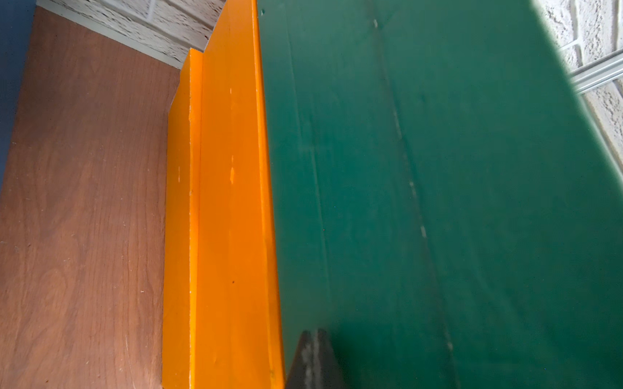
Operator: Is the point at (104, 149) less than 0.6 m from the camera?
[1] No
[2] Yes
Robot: [2]
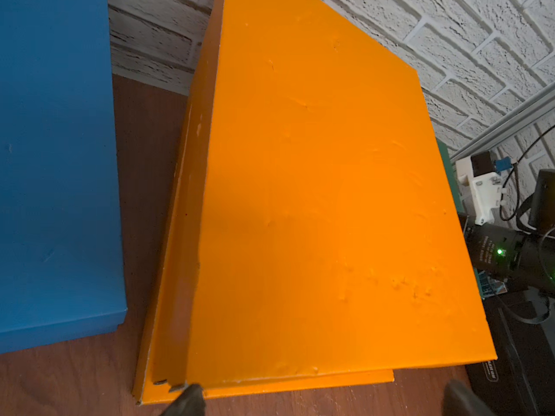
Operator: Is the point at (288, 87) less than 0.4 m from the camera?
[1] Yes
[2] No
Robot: [1]
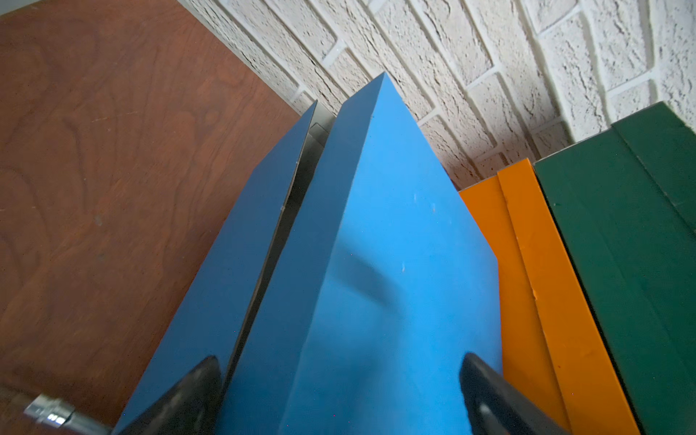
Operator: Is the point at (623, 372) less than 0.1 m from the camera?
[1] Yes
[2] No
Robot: [2]
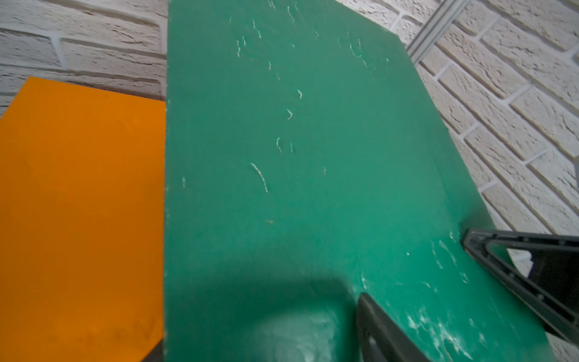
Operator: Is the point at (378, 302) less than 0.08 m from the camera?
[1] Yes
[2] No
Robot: [2]
